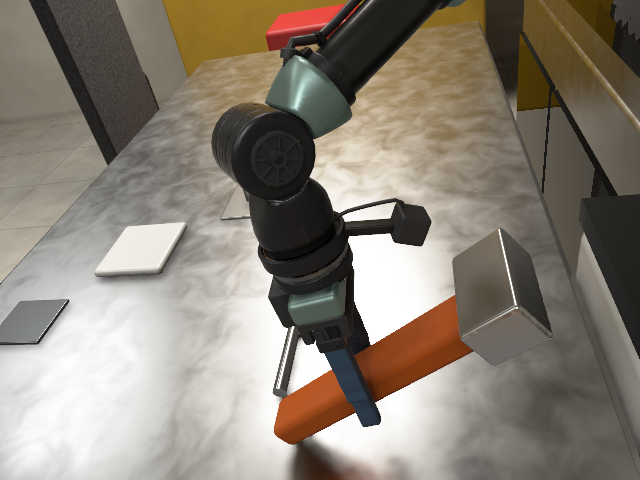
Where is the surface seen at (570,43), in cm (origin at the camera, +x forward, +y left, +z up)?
(135.1, -64.8, 50.8)

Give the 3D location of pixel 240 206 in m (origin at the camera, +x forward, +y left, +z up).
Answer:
(0.933, 0.142, 0.060)

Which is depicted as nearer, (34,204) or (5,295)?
(5,295)

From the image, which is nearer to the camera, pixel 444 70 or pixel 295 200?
pixel 295 200

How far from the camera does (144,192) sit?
3.474 ft

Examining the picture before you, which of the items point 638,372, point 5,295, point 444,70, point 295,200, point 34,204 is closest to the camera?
point 295,200

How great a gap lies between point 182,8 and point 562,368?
287.5 cm

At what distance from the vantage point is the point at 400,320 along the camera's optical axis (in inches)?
25.62

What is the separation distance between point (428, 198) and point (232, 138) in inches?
22.78

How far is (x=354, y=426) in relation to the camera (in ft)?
1.783

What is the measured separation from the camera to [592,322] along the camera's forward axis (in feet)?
1.955

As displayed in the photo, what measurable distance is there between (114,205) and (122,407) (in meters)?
0.525

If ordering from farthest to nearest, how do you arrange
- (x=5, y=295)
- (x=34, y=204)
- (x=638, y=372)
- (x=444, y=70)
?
(x=34, y=204)
(x=444, y=70)
(x=5, y=295)
(x=638, y=372)

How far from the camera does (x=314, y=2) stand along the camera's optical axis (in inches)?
107.90

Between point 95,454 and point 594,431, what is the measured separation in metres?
0.515

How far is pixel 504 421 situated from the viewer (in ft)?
1.697

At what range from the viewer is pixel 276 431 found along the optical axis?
0.509 meters

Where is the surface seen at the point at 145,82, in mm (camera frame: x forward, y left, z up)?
(2903, 970, 876)

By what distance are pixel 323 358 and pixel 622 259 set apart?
0.338 m

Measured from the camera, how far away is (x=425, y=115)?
110.7 cm

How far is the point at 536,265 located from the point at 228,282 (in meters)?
0.430

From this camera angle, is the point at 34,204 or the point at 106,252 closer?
the point at 106,252

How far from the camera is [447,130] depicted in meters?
1.034
